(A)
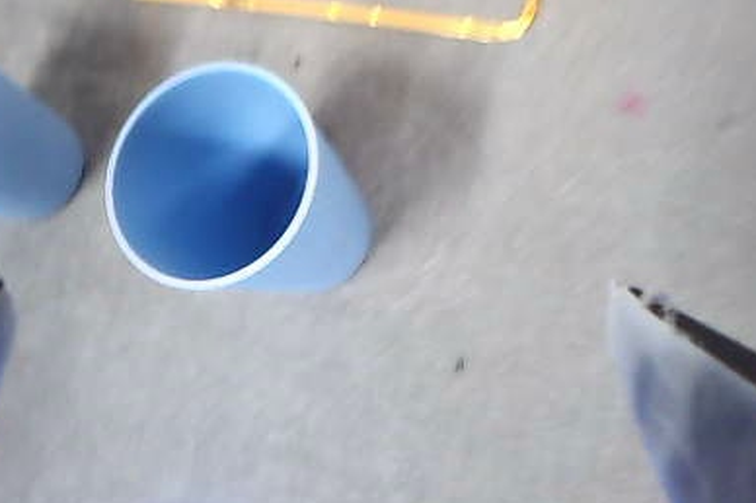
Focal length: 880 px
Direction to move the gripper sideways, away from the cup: right.
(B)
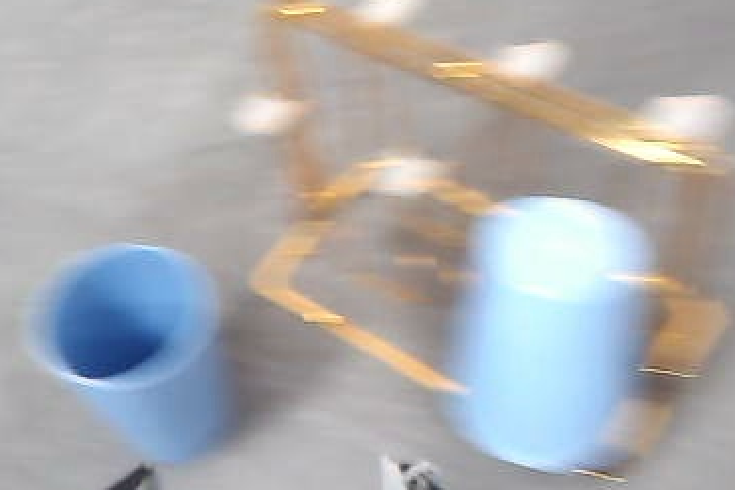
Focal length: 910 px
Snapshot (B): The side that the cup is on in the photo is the left.
